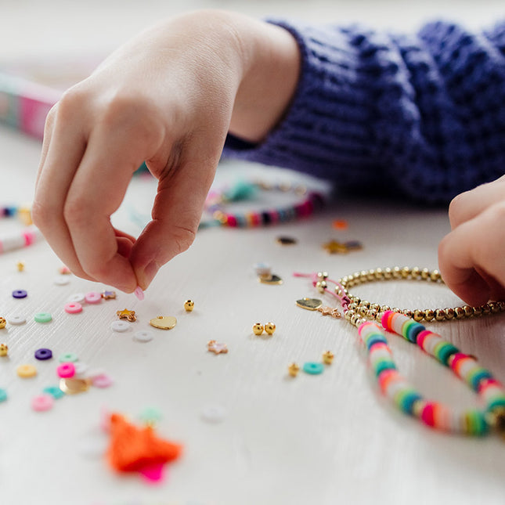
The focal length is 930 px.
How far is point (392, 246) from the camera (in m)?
0.427
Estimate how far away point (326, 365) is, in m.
0.318
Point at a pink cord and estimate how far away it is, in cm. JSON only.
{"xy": [315, 280], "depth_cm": 38.4}
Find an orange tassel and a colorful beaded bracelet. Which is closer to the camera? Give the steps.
Orange tassel: pixel (137, 446), depth ≈ 27.4 cm
Colorful beaded bracelet: pixel (264, 214), depth ≈ 46.0 cm
Compare the depths: 27.4 < 46.0
Answer: orange tassel
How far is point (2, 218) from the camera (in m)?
0.462
